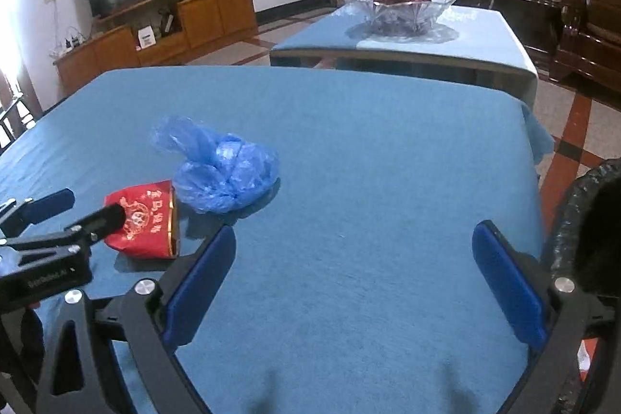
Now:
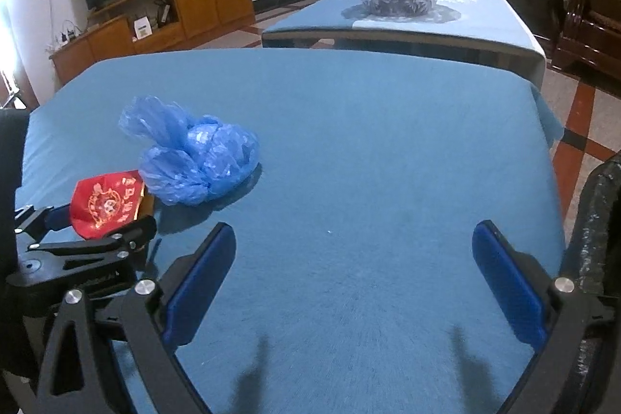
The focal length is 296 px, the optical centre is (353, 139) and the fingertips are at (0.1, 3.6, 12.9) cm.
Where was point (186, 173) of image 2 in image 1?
[215, 185]
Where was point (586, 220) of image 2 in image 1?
[560, 227]
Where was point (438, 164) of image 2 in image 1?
[436, 178]
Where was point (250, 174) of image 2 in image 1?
[271, 186]
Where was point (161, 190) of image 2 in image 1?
[193, 200]
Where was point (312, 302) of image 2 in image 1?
[326, 293]
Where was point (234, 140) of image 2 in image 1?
[257, 157]
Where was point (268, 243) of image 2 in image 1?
[287, 245]
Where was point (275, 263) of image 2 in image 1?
[294, 262]
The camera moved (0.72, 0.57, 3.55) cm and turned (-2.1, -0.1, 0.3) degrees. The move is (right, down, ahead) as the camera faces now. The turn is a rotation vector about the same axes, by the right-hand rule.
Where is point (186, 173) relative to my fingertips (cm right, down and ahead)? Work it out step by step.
Match in image 1: (215, 185)
Lens distortion: too large to triangulate
Estimated depth ~ 19.4 cm
Right of the camera ~ -12.5 cm
Down from the camera ~ 2.5 cm
From the fingertips = (right, down, depth) - fingertips = (-12.5, 2.5, 19.4) - (0.1, 3.6, 12.9) = (-12.6, -1.1, 6.5) cm
Would closing now pinch that exact spot? no
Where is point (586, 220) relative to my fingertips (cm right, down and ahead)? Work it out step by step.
Match in image 1: (560, 227)
Lens distortion: too large to triangulate
Estimated depth ~ 13.5 cm
Right of the camera ~ 14.3 cm
Down from the camera ~ 5.0 cm
From the fingertips = (right, down, depth) - fingertips = (14.3, 5.0, 13.5) - (0.1, 3.6, 12.9) = (14.2, 1.4, 0.6) cm
Would closing now pinch that exact spot? no
